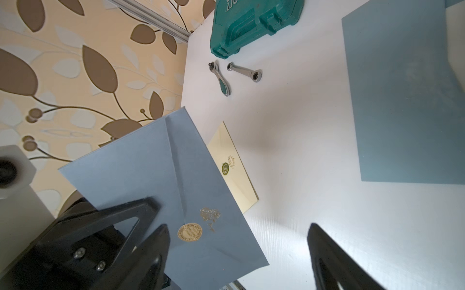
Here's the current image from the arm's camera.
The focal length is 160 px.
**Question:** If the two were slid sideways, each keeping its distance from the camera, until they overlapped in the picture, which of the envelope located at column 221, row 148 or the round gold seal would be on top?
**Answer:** the round gold seal

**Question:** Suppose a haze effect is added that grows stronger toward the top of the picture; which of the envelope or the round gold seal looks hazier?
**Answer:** the envelope

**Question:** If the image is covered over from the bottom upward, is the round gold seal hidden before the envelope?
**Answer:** yes

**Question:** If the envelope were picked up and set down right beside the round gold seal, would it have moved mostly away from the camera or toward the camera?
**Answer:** toward the camera

